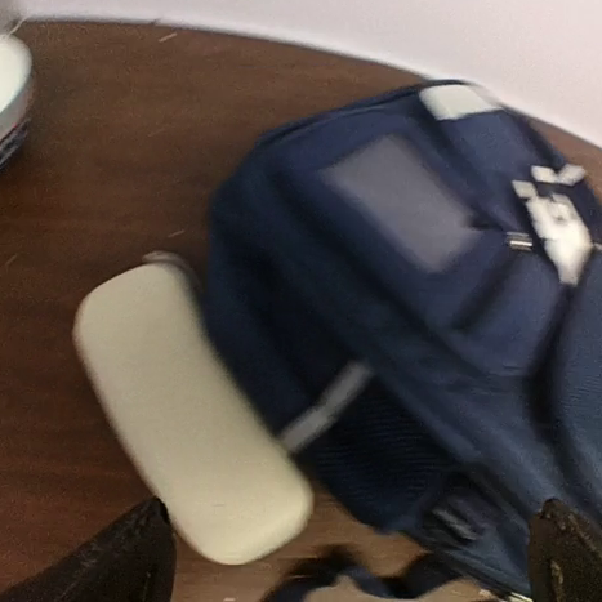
Is the gripper's fingertip position past the navy fabric located at <507, 401> after moving 64 millimeters forward?

no

Could you check whether the gripper is right or left of the navy fabric located at <507, 401> in this image?

left

